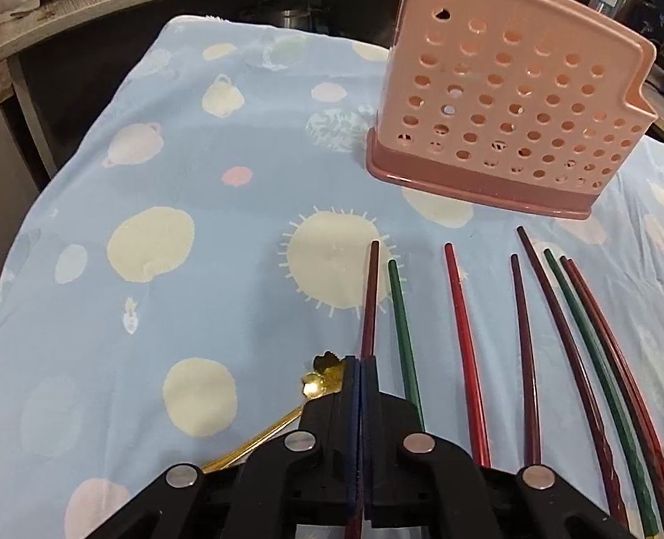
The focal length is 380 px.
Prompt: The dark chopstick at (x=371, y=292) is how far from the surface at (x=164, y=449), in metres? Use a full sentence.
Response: Measured point to point, the surface at (x=164, y=449) and the dark chopstick at (x=371, y=292) are 0.127 m apart.

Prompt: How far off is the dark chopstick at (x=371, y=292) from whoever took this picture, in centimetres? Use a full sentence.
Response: The dark chopstick at (x=371, y=292) sits 19.8 cm from the camera.

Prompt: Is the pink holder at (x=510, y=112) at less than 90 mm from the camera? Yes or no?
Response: No.

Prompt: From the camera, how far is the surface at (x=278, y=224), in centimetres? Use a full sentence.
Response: The surface at (x=278, y=224) appears at a camera distance of 21.7 cm.

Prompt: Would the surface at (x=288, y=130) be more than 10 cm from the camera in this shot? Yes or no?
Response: Yes.

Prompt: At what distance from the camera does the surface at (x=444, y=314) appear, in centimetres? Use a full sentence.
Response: In camera coordinates, the surface at (x=444, y=314) has a depth of 19.6 cm.

